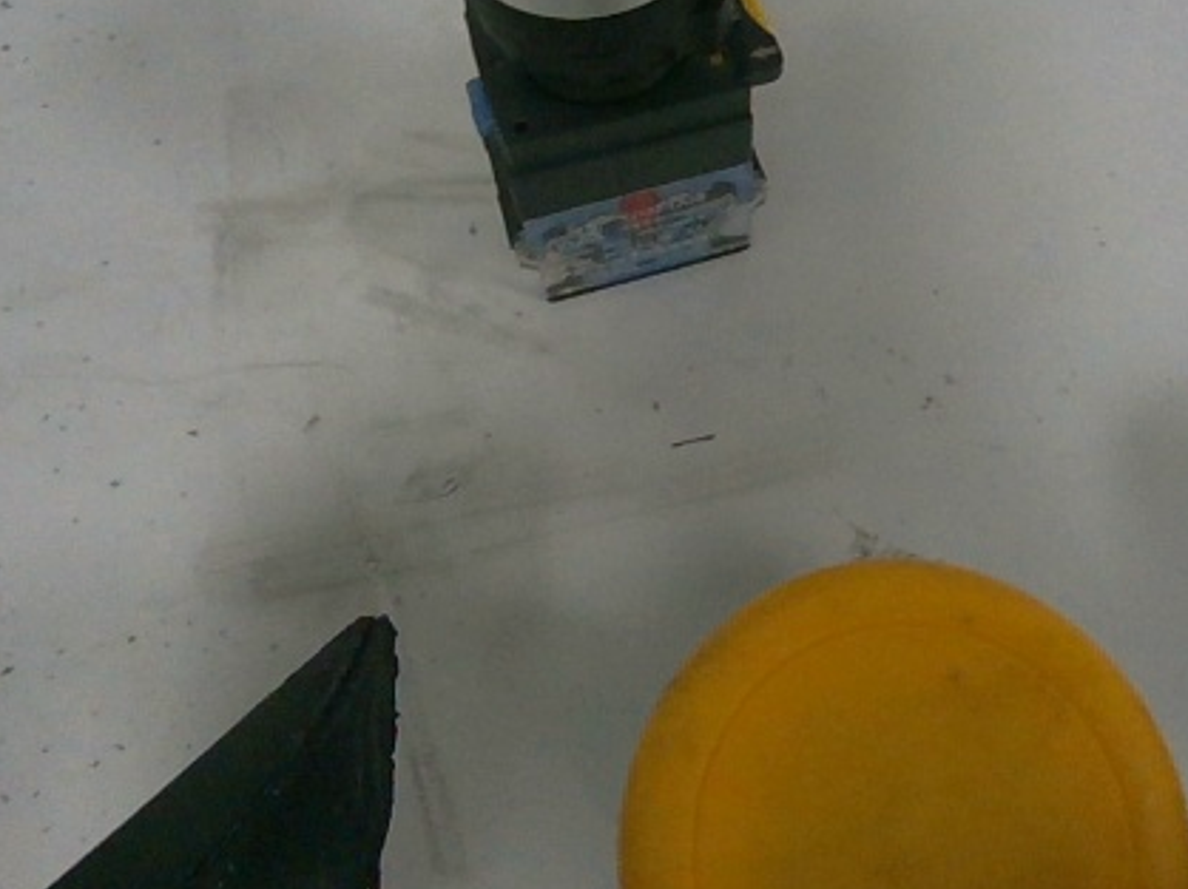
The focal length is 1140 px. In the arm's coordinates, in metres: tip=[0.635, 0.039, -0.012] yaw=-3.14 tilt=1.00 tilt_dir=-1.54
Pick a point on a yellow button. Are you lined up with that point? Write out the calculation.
Yellow button: at (910, 793)
Where the gripper would land if it went straight down: (809, 619)
Offset right in the picture ≈ 0.005 m
Offset up in the picture ≈ -0.017 m
Picture right, in the arm's axes = (cos(yaw), sin(yaw)) = (cos(-3.14), sin(-3.14)) = (-1.000, -0.002)
Picture up, in the arm's axes = (-sin(yaw), cos(yaw)) = (0.002, -1.000)
Move = offset right · picture right + offset up · picture up = 0.005 · (-1.000, -0.002) + (-0.017) · (0.002, -1.000) = (-0.005, 0.017) m
Goal = tip + move = (0.635, 0.039) + (-0.005, 0.017) = (0.630, 0.056) m
Length of the move = √((-0.005)² + 0.017²) = 0.018 m
Lined up (within 0.02 m)? 0.018 < 0.02, so yes
